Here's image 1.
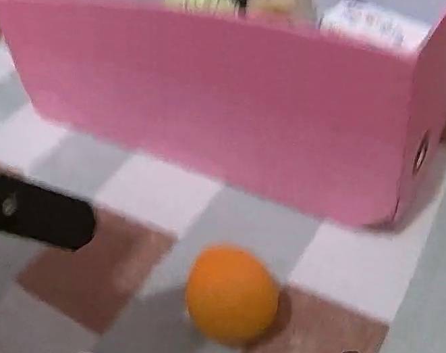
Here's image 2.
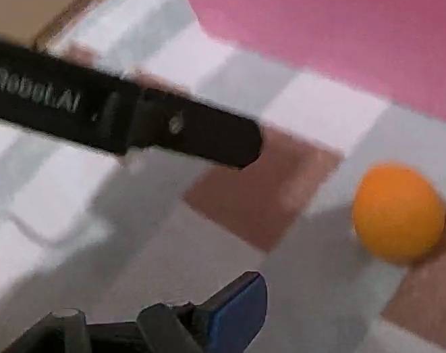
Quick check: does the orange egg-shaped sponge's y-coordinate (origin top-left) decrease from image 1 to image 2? yes
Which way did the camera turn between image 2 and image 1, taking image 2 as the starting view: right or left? right
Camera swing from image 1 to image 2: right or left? left
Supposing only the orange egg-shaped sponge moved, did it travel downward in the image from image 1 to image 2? no
